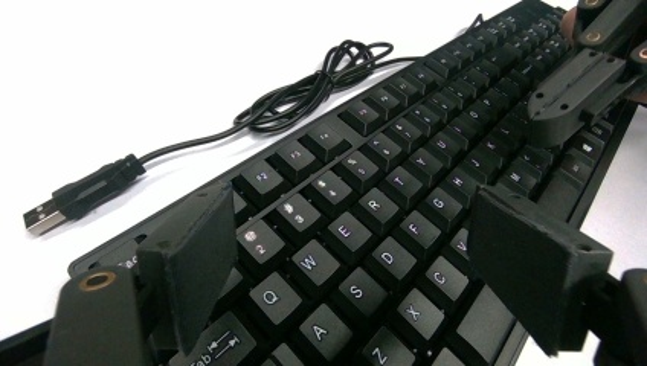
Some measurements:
how far away is the USB plug at [46, 217] from the camera in this shot
Round it. Reply in plain English.
Answer: About 13 centimetres from the camera.
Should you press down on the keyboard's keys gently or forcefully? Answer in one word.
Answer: Gently
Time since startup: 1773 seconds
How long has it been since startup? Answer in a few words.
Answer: 1773 seconds
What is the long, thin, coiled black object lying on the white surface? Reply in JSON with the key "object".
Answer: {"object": "cable"}
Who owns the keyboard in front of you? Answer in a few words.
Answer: Can't tell from the photo.
